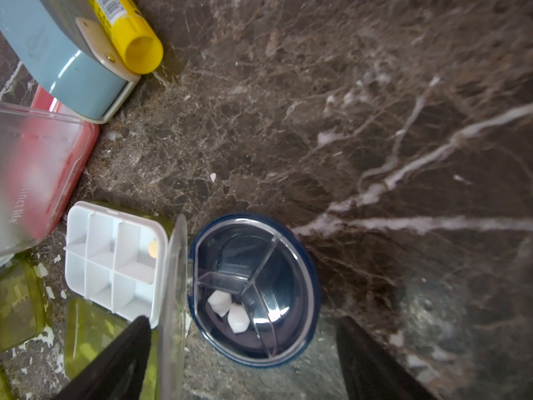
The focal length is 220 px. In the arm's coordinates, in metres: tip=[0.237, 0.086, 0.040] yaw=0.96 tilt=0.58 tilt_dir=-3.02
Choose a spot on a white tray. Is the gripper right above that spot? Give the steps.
White tray: at (114, 272)
Where the gripper would land: (257, 307)
Gap right in the image: about -0.097 m
Gap up in the image: about 0.004 m
Image right, in the arm's axes = (cos(yaw), sin(yaw)) = (cos(0.96), sin(0.96)) = (0.574, 0.819)
Image up, in the arm's axes = (-sin(yaw), cos(yaw)) = (-0.819, 0.574)
Move = gap right * image right + gap up * image up = -0.097 * (0.574, 0.819) + 0.004 * (-0.819, 0.574) = (-0.059, -0.077) m
Target = tip + move = (0.237, 0.086) + (-0.059, -0.077) = (0.178, 0.009) m
Distance to move = sqrt((-0.059)^2 + (-0.077)^2) = 0.097 m
Lined up (within 0.02 m)? 0.097 >= 0.02, so no
